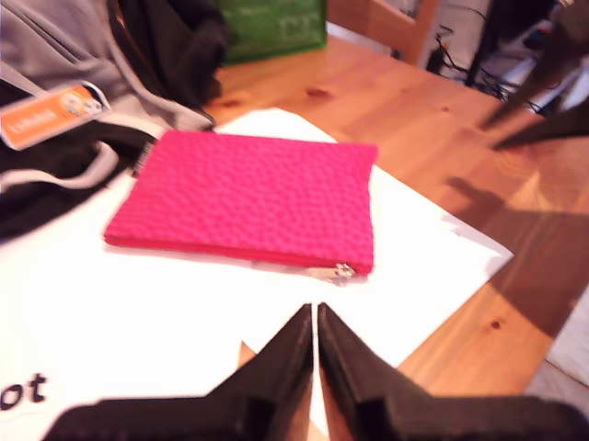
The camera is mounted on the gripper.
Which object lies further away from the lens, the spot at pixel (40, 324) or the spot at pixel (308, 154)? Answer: spot at pixel (308, 154)
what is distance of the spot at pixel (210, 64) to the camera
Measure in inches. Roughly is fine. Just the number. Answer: 18
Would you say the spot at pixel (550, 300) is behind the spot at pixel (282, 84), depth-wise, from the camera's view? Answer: no
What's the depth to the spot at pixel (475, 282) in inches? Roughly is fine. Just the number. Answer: 12
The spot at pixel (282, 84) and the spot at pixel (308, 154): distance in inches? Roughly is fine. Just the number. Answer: 9
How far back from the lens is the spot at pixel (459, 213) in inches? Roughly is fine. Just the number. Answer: 14
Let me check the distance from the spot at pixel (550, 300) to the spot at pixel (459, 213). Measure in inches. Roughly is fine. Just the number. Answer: 4
